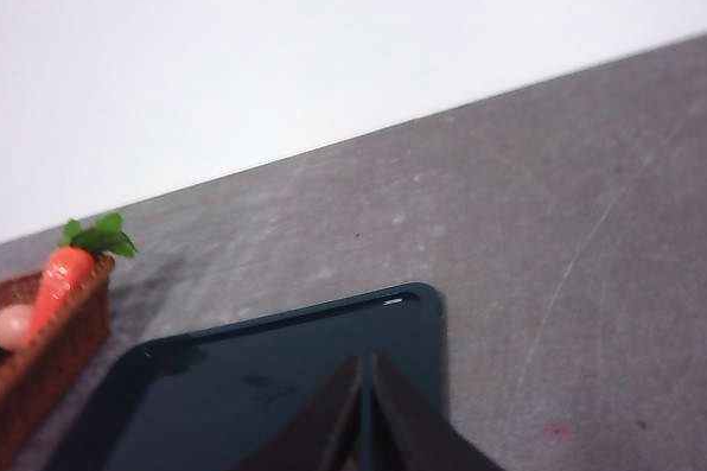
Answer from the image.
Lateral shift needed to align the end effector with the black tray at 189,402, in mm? left 118 millimeters
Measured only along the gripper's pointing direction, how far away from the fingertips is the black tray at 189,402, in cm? 20 centimeters
